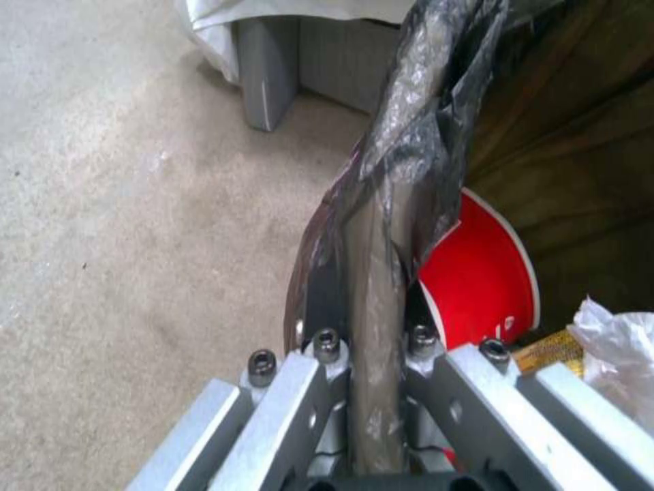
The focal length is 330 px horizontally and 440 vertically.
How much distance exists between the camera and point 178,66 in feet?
2.543

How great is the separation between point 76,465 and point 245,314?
22.3cm

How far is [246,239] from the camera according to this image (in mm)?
535

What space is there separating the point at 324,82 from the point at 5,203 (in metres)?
0.595

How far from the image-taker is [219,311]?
467 mm

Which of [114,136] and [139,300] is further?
[114,136]

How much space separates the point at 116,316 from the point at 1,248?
0.214 metres

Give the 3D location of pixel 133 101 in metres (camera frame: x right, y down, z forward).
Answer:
(-0.412, -0.236, 0.699)

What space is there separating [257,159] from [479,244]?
486 mm

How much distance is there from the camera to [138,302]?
466 mm

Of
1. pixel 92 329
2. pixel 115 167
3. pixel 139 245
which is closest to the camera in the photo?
pixel 92 329

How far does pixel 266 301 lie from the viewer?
18.93 inches

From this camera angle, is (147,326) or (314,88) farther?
(314,88)

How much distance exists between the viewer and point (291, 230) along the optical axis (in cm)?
55.1

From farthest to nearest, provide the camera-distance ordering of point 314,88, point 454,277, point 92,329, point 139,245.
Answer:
point 314,88 > point 139,245 > point 92,329 > point 454,277

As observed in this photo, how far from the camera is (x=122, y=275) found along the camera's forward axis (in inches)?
19.14

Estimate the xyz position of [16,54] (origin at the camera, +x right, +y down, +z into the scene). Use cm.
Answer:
(-71.8, -33.7, 75.5)

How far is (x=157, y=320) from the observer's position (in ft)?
1.493

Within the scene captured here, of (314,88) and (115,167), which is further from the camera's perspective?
(314,88)

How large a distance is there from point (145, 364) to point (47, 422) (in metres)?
0.109

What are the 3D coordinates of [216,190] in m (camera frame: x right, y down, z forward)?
(-0.195, -0.077, 0.585)

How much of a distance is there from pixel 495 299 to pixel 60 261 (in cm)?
58.0

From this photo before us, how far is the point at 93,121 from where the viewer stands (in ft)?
2.166
